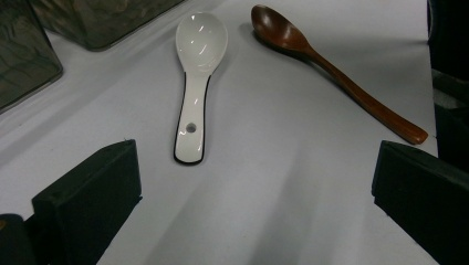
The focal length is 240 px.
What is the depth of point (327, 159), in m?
0.16
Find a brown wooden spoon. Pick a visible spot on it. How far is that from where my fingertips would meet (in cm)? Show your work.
Where the fingertips would meet: at (254, 148), depth ≈ 11.4 cm
Brown wooden spoon: at (332, 66), depth ≈ 20.1 cm
Ahead = object depth - fingertip depth = 20.1 - 11.4 = 8.7 cm
Right of the fingertips ≈ 7.2 cm
Down from the fingertips ≈ -6.3 cm
Straight-line distance = √(ahead² + right² + down²) = √(8.7² + 7.2² + (-6.3)²) = 12.9 cm
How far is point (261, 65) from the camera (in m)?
0.21
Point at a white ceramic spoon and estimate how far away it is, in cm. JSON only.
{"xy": [190, 94], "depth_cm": 15.5}
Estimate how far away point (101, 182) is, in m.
0.06
